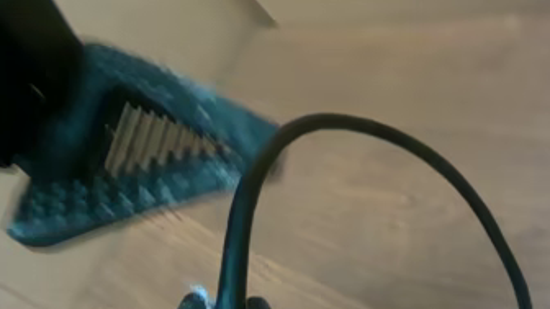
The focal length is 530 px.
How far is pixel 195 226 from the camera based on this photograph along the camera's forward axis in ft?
2.522

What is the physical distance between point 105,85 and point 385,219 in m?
0.454

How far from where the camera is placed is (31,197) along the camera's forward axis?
14.7 centimetres

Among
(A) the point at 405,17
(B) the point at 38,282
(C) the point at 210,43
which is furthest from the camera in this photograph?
(C) the point at 210,43

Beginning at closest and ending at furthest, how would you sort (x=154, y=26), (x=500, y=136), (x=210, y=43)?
(x=500, y=136)
(x=154, y=26)
(x=210, y=43)

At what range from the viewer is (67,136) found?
0.154 meters

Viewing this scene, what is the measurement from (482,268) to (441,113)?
0.631 feet

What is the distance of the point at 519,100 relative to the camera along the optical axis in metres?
0.553

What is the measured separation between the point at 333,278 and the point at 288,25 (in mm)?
508

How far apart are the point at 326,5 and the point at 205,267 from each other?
0.429 metres

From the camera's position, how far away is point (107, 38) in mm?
812

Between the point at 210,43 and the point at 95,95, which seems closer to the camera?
the point at 95,95

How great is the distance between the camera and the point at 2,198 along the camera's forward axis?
74.8 cm

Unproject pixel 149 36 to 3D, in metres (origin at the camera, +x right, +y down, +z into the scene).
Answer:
(-0.208, -0.195, 0.858)

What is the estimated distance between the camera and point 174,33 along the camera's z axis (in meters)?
0.887

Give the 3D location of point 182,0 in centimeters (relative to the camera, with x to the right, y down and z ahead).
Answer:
(-15.9, -26.3, 88.6)

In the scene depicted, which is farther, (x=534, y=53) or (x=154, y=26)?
(x=154, y=26)

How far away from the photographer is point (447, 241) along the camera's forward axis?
51.6cm

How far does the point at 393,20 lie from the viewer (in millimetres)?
753

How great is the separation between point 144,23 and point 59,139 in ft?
2.432

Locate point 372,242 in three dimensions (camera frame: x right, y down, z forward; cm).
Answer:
(10.0, 9.1, 56.6)

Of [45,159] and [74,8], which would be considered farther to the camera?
[74,8]

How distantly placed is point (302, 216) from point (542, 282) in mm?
275
